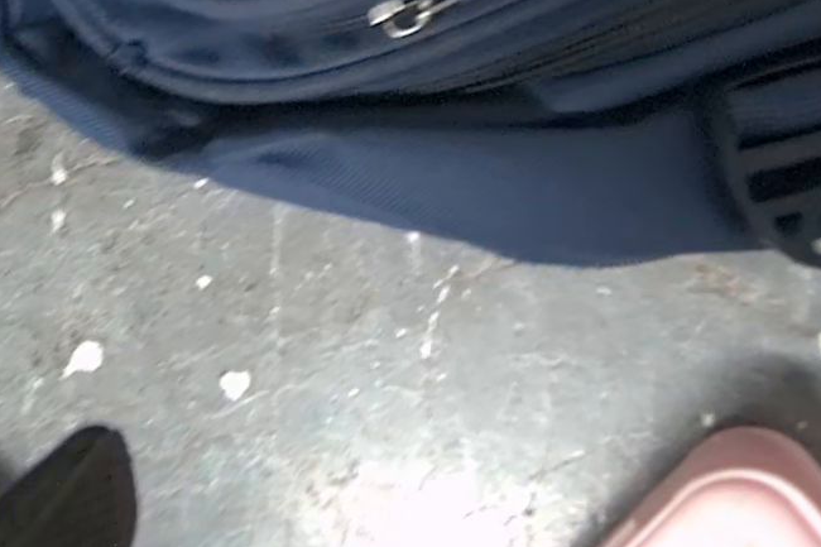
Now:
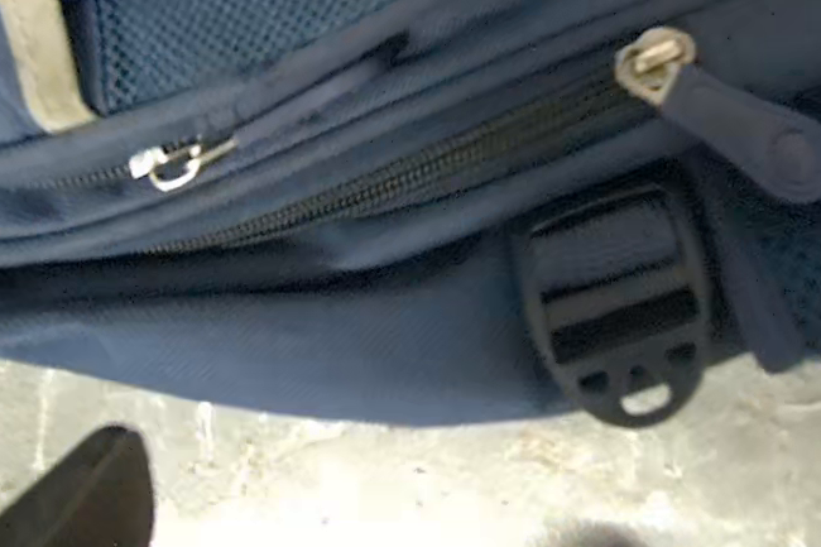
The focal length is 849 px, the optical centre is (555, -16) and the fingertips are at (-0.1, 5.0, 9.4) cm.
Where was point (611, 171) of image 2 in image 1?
[808, 34]
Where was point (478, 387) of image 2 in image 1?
[672, 220]
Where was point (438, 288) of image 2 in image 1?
[641, 130]
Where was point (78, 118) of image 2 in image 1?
out of view
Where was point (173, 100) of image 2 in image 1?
out of view
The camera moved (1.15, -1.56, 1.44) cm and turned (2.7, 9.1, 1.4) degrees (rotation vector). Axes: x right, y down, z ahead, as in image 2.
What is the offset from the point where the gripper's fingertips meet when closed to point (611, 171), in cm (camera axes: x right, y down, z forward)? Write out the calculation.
Match in image 1: (808, 34)
Lens distortion: small, but non-square pixels can throw off triangulation
Estimated depth ≈ 15.3 cm
Right of the camera ≈ 1.0 cm
Down from the camera ≈ 3.1 cm
Offset = (right, down, depth) − fingertips = (1.0, 3.1, 15.3) − (-0.1, 5.0, 9.4) = (1.1, -1.9, 5.9) cm
Between the fingers? no
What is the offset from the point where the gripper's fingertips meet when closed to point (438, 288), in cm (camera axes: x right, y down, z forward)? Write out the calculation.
Match in image 1: (641, 130)
Lens distortion: small, but non-square pixels can throw off triangulation
Estimated depth ≈ 15.2 cm
Right of the camera ≈ -2.1 cm
Down from the camera ≈ 5.1 cm
Offset = (right, down, depth) − fingertips = (-2.1, 5.1, 15.2) − (-0.1, 5.0, 9.4) = (-2.0, 0.1, 5.8) cm
Between the fingers? no
